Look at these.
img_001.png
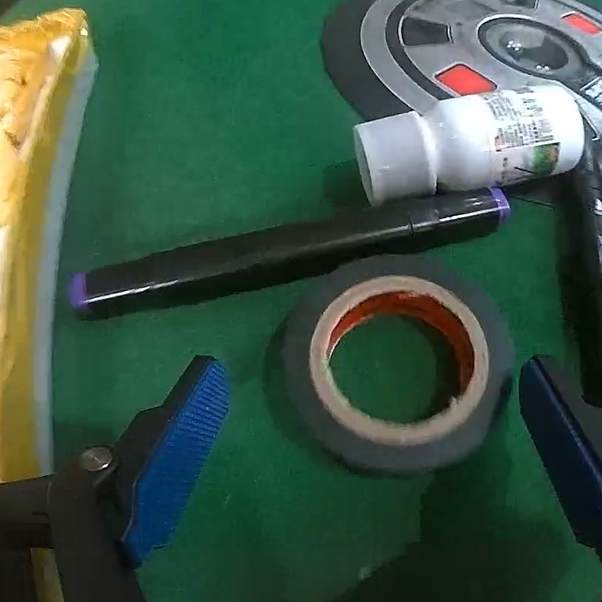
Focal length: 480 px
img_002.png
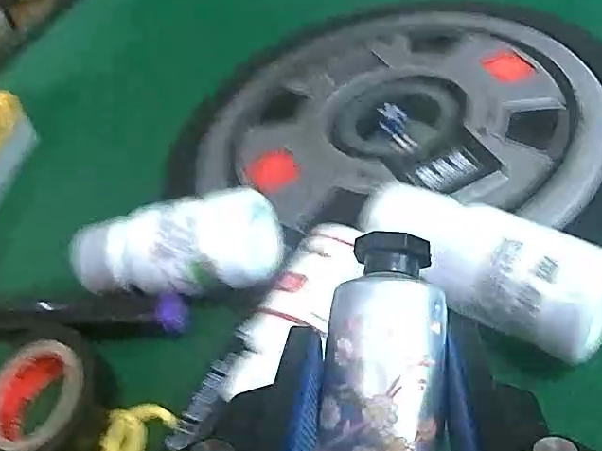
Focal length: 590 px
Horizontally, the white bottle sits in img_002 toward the left.
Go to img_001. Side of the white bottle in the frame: right.
